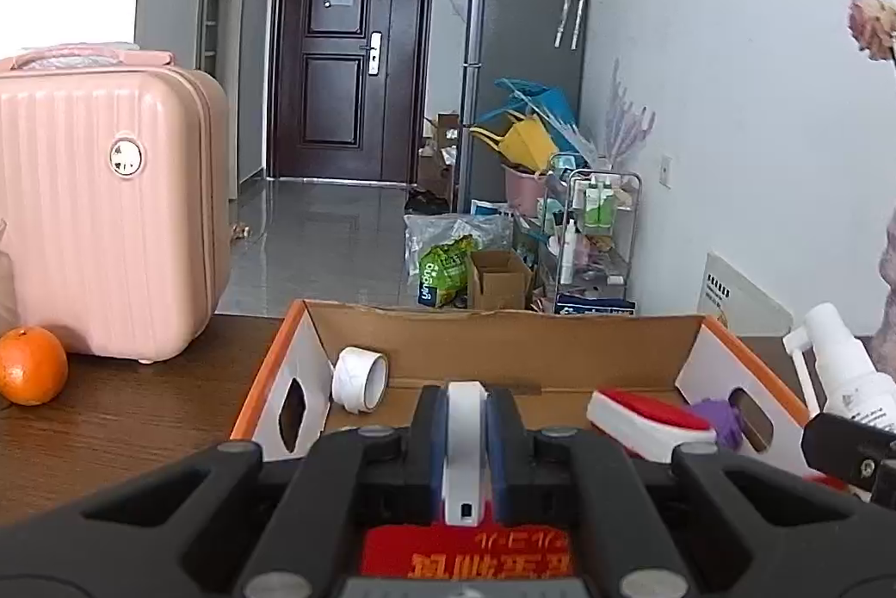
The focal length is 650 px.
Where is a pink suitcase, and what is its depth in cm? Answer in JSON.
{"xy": [101, 169], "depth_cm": 42.2}
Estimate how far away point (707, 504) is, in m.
0.077
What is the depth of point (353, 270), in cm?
304.6
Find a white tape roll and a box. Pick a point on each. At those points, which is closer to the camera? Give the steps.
White tape roll: at (359, 375), depth ~ 44.2 cm
Box: at (497, 277), depth ~ 229.0 cm
Comparison: 44.2 < 229.0
Closer to the camera: white tape roll
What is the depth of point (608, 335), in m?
0.505
